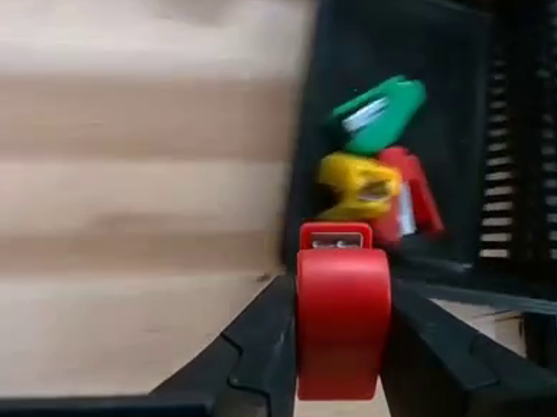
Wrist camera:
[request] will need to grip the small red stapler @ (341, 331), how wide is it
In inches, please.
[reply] 0.7 inches
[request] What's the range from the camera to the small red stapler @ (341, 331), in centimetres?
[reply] 8.6 centimetres
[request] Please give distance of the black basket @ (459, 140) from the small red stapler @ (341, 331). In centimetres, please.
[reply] 15.7 centimetres
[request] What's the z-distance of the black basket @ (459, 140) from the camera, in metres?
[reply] 0.216 metres
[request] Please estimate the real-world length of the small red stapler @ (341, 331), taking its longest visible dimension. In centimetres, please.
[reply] 3.7 centimetres
